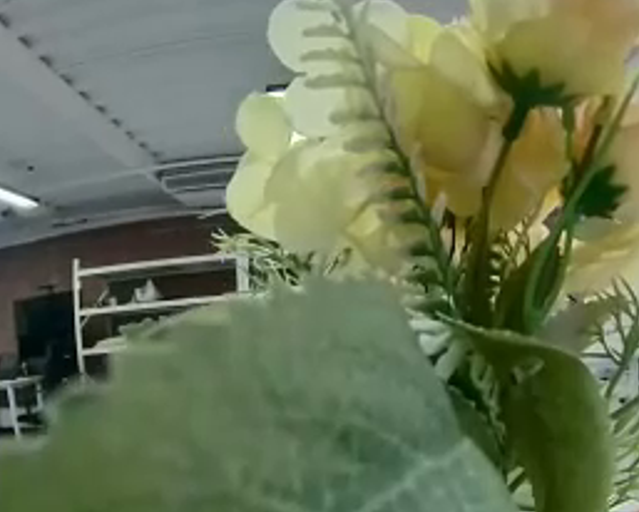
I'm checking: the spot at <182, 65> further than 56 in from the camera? Yes
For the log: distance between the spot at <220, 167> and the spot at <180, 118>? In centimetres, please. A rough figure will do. Approx. 68 cm
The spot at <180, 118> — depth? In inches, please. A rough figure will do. Approx. 132 in
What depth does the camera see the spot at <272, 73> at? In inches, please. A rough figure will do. Approx. 110 in
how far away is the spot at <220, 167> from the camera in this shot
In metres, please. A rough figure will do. Approx. 3.92 m
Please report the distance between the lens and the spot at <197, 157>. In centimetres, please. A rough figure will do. Approx. 409 cm
